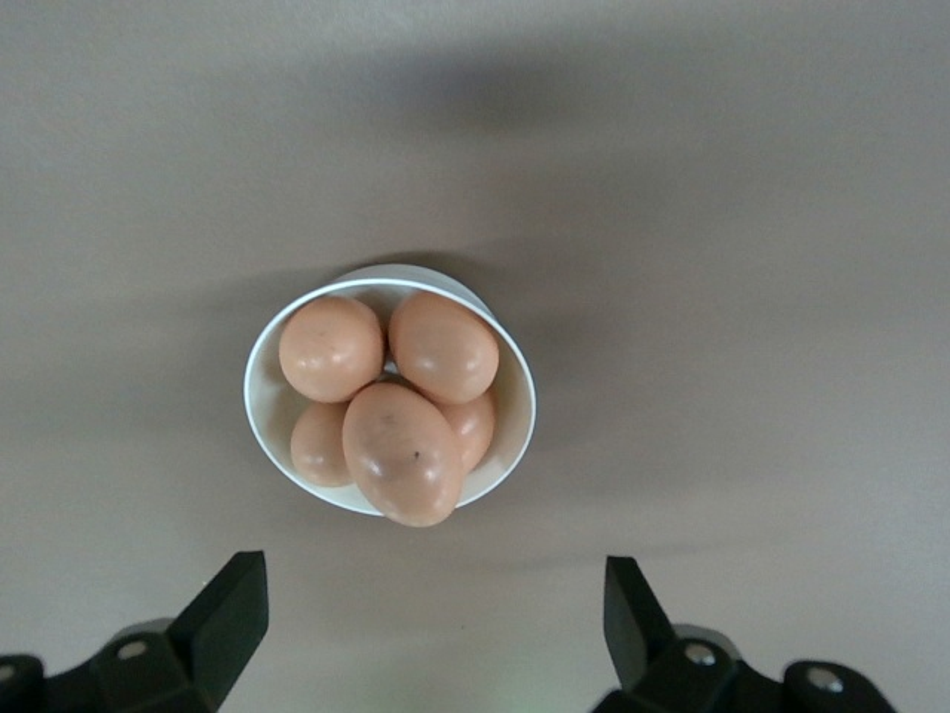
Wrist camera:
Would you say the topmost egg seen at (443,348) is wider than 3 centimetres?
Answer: Yep
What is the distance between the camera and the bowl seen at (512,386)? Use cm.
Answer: I'd say 24.6 centimetres.
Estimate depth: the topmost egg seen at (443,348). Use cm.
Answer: About 21.8 centimetres from the camera.
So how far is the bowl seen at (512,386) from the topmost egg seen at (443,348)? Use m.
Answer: Estimated: 0.043 metres.
